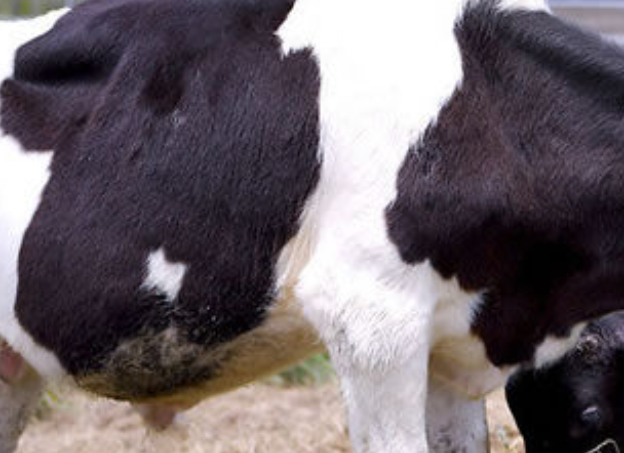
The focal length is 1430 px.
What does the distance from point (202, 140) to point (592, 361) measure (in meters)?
1.39

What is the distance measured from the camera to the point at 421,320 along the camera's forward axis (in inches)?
134

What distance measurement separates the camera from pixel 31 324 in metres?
4.04

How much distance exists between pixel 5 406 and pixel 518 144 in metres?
2.08

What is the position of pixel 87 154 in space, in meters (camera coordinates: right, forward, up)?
(-0.60, 3.92, 0.19)

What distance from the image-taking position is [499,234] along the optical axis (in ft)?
11.2

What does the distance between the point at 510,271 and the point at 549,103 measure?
0.43 metres

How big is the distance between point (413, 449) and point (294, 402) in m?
3.85

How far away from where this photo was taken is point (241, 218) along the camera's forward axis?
11.9 feet

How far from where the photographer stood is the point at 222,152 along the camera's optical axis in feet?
12.0

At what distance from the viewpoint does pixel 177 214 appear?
3706mm

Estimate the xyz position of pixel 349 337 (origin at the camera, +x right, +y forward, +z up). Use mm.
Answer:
(90, 3393, -263)

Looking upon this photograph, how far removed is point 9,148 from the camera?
412cm

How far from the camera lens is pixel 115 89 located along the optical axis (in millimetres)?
3935

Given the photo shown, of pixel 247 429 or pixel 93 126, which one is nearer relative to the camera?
pixel 93 126

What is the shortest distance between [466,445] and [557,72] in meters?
1.11

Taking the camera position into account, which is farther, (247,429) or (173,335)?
(247,429)

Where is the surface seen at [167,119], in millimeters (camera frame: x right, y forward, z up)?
(-379, 3798, 281)

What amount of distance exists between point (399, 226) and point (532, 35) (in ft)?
2.04

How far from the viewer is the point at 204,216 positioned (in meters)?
3.66
